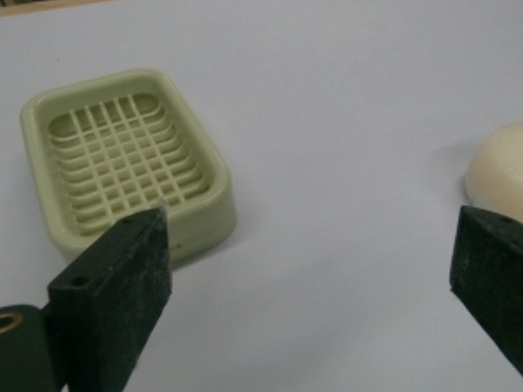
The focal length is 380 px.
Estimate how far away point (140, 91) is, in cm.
23.8
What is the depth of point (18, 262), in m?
0.186
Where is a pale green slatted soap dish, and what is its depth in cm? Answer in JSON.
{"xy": [124, 157], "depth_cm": 20.9}
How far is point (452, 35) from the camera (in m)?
0.339
